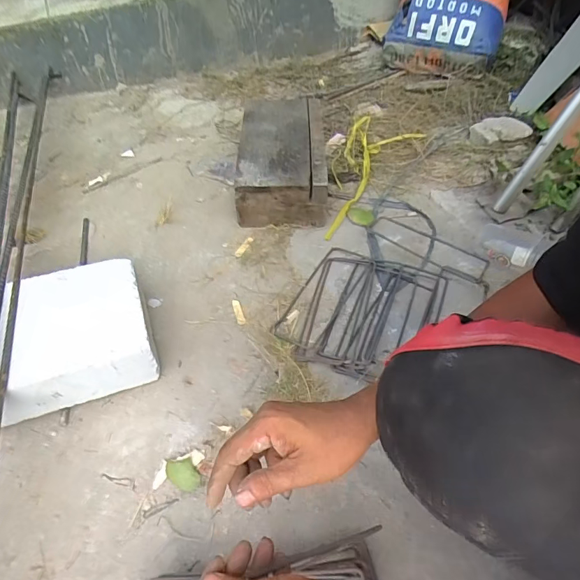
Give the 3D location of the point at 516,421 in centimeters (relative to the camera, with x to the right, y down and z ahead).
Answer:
(10.5, 6.1, 18.7)

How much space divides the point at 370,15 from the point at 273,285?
1.223m

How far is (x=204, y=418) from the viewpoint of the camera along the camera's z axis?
634 millimetres

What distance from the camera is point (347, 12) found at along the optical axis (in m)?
1.445

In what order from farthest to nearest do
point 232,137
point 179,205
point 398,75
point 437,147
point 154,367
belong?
point 398,75 → point 232,137 → point 437,147 → point 179,205 → point 154,367

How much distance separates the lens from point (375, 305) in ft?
2.457

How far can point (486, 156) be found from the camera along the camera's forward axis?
100.6 centimetres

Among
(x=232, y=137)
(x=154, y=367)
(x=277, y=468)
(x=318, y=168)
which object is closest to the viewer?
(x=277, y=468)

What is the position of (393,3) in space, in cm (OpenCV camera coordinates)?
(38.0, -105.6, 148.8)

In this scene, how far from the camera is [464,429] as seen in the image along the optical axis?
19.4 centimetres

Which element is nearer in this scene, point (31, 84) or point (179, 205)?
point (179, 205)

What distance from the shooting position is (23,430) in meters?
0.637

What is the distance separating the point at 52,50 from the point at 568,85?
1.503m

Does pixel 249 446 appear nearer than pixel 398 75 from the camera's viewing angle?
Yes

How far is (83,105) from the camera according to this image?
4.265 feet

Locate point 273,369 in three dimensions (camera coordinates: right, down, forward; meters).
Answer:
(-0.027, 0.133, 0.675)

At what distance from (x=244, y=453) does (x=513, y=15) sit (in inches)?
57.33

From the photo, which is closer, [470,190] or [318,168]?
[318,168]

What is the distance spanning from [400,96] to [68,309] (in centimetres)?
107.3

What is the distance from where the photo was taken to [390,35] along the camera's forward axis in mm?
1271

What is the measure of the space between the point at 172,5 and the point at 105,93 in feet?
1.204

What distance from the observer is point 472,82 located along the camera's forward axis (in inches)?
46.41

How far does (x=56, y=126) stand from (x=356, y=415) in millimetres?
1316
